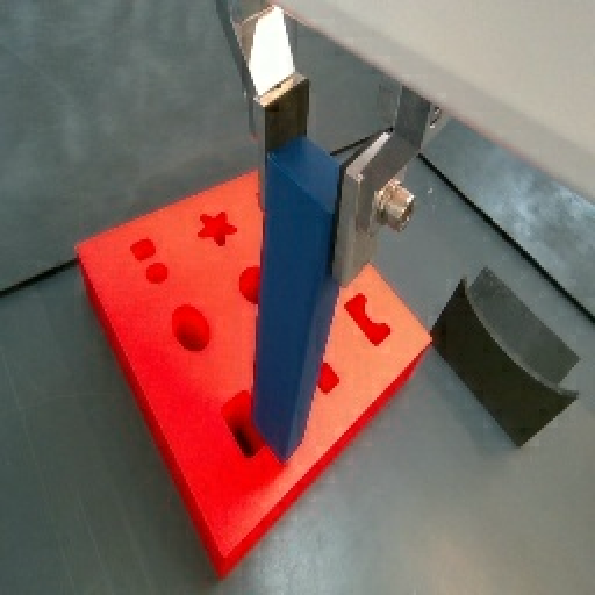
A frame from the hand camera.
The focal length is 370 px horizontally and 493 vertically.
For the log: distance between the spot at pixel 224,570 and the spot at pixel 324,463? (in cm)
9.2 cm
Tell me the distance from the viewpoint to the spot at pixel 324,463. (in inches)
11.2 in
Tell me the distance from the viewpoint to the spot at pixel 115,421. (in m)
0.291 m
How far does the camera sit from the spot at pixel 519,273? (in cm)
50.2 cm
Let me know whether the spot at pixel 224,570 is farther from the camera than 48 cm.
no
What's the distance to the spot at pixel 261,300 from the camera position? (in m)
0.187 m
